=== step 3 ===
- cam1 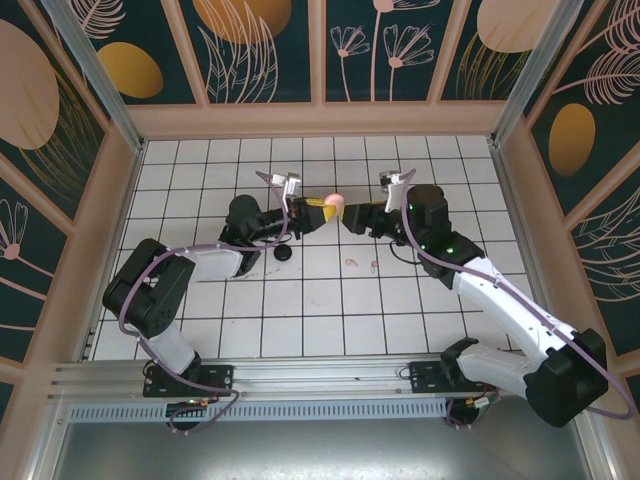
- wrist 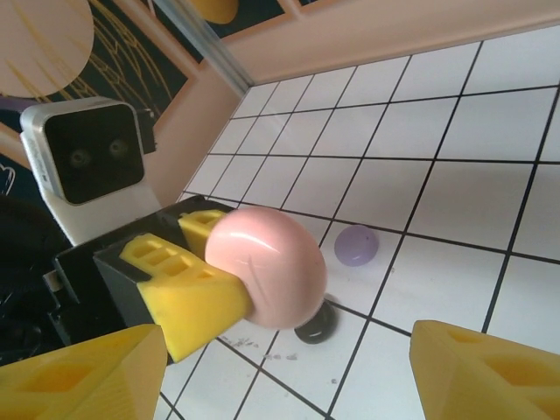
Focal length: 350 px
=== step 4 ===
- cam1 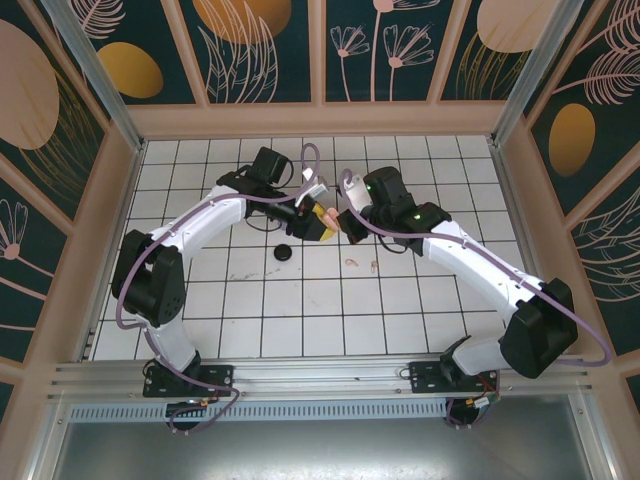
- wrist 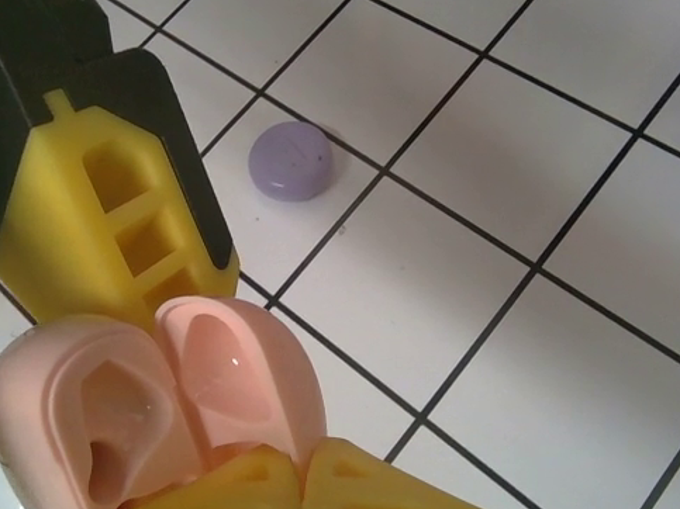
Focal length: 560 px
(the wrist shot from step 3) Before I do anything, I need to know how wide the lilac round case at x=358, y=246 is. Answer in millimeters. Somewhere near 50 mm.
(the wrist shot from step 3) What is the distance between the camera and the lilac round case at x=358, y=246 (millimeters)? About 381 mm.
